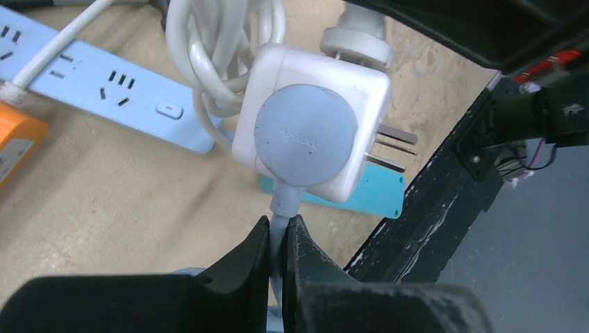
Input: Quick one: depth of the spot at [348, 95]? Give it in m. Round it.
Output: 0.11
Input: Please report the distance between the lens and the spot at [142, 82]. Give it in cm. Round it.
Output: 22
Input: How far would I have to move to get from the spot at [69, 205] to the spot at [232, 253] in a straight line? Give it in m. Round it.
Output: 0.19
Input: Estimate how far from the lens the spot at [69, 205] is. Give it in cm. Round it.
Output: 22
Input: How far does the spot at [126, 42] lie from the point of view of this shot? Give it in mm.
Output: 242
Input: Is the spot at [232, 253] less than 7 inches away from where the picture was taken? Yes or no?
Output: Yes.
